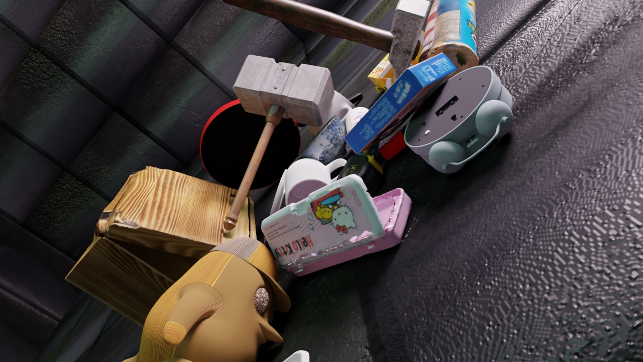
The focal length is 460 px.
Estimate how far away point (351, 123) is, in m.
0.701
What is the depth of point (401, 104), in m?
0.596
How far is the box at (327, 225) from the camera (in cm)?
55.8
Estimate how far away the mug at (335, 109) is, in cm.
88.5
